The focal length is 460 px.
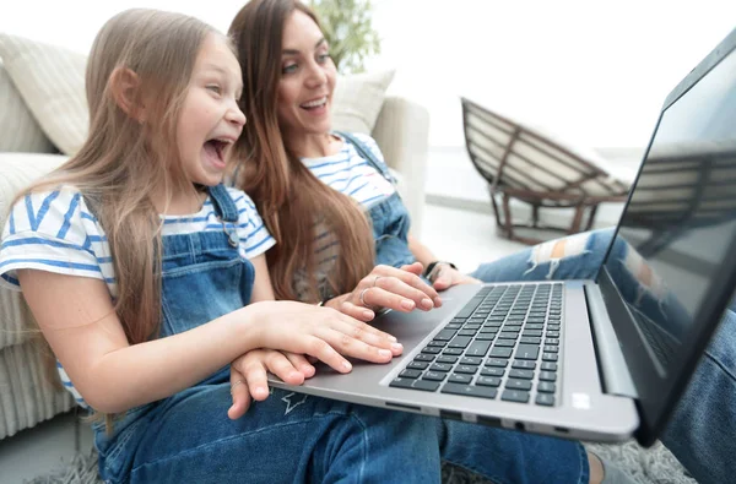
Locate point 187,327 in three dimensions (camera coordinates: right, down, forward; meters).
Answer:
(-0.22, 0.10, 0.55)

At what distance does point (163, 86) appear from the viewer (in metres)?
0.56

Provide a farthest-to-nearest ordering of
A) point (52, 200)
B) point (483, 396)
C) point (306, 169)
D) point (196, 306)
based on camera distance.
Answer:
point (306, 169)
point (196, 306)
point (52, 200)
point (483, 396)

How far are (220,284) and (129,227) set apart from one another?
0.14m

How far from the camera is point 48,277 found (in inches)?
17.5

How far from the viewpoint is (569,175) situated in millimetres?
2047

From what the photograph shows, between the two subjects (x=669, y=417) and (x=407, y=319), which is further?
(x=407, y=319)

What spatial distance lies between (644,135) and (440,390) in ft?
8.69

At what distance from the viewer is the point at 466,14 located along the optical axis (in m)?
3.08

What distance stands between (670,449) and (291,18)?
0.80m

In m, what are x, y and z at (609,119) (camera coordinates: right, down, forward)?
(1.35, -0.69, 2.59)

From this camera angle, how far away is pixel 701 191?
36 cm

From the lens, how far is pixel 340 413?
394 millimetres

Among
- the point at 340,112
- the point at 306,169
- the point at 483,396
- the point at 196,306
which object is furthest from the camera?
the point at 340,112

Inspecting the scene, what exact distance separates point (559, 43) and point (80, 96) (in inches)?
97.2

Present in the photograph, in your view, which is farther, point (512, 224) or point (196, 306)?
point (512, 224)

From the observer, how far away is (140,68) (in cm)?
56

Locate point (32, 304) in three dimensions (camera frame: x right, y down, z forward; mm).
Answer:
(-330, 62, 455)

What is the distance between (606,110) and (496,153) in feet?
2.69

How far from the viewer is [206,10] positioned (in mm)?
2176

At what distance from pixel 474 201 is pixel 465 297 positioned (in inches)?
110

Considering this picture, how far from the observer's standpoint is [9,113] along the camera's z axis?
1.17 meters

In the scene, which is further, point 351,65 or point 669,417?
point 351,65
